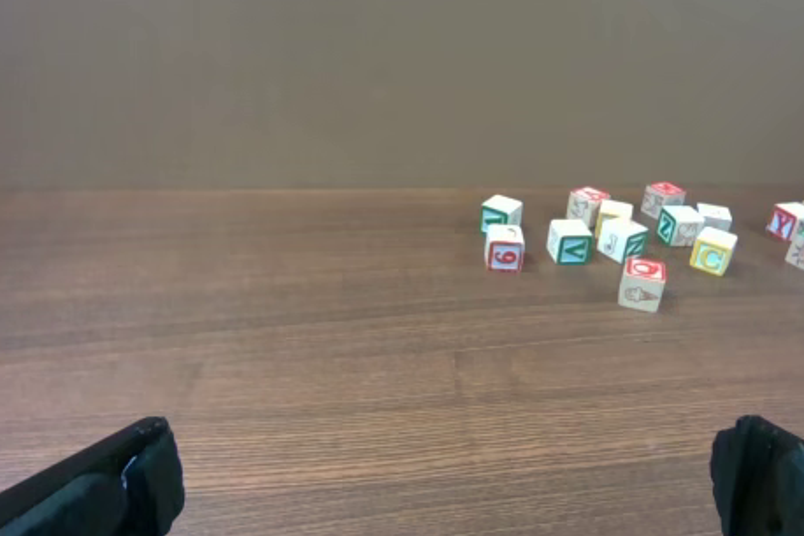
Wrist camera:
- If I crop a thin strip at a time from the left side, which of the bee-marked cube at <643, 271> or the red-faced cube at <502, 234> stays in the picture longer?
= the bee-marked cube
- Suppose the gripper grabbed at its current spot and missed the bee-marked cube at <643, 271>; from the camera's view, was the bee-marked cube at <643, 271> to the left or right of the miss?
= right
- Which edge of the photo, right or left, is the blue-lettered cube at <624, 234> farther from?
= left
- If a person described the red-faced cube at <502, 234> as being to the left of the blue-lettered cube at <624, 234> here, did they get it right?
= yes
